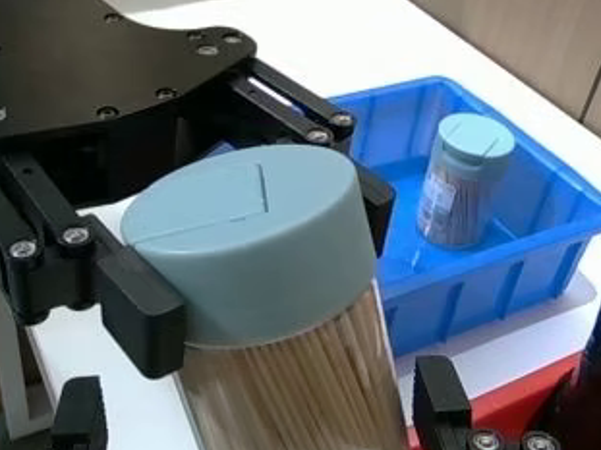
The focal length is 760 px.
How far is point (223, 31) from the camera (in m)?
0.208
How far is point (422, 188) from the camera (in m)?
0.523
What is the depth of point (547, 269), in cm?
46.6
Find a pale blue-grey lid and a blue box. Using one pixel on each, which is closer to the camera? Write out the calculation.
Pale blue-grey lid: at (256, 232), depth: about 13.4 cm
Blue box: at (441, 294), depth: about 42.3 cm
Compare the depths: 13.4 < 42.3
Closer to the camera: pale blue-grey lid
